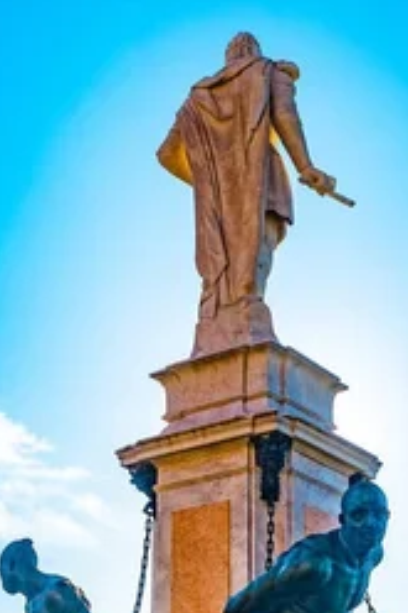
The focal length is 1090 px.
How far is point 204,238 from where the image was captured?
10480 millimetres

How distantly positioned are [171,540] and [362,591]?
2.20 meters

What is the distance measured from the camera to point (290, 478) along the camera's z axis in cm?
842

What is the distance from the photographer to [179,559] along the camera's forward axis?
8.52 metres

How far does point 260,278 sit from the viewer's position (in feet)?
32.8

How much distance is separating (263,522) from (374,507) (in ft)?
4.91

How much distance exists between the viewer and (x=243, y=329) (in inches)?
378

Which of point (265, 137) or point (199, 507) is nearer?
point (199, 507)

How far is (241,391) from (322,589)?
257 cm

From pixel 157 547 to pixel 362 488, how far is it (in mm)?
2415

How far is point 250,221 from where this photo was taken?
10.1 meters

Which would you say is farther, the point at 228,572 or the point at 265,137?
the point at 265,137

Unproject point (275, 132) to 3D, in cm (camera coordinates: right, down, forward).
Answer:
(68, -161, 1047)

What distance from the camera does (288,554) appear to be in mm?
6740

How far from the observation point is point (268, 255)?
10.2 metres

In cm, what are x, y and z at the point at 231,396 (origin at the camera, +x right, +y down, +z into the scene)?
(22, 74, 893)

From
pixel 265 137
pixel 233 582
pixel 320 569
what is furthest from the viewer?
pixel 265 137

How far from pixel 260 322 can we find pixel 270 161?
1.66 meters

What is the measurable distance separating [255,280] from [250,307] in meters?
0.30

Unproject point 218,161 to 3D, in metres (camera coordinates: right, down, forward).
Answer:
(0.15, -1.34, 10.58)

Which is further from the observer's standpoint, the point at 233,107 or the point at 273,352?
the point at 233,107

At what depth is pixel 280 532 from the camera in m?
8.12

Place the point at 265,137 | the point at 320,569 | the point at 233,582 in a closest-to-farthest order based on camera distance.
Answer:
the point at 320,569 → the point at 233,582 → the point at 265,137
